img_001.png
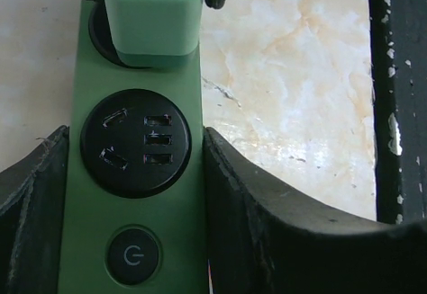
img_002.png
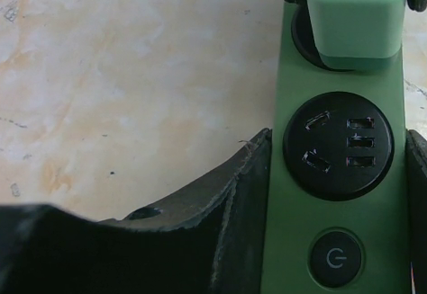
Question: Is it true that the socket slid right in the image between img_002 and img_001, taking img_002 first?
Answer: No

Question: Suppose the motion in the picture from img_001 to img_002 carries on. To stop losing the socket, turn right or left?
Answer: Right

